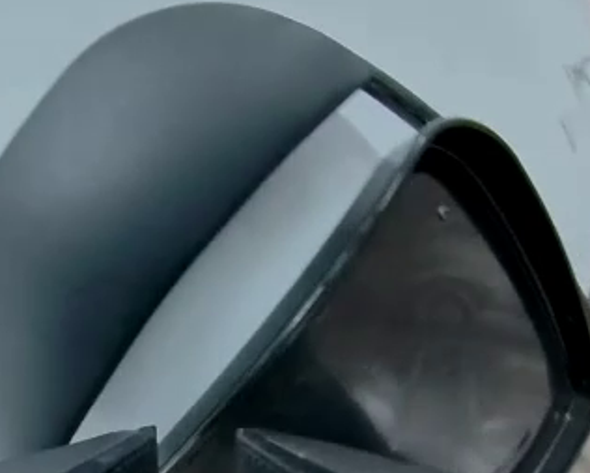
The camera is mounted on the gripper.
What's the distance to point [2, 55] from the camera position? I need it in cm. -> around 16.1 centimetres
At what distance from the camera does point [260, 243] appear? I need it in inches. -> around 9.8 inches
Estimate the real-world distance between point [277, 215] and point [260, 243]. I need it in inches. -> around 1.2 inches
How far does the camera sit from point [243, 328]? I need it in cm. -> around 23.2 centimetres
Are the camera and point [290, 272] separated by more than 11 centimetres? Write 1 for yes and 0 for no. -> 1
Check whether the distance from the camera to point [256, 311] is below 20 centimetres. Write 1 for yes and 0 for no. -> 0
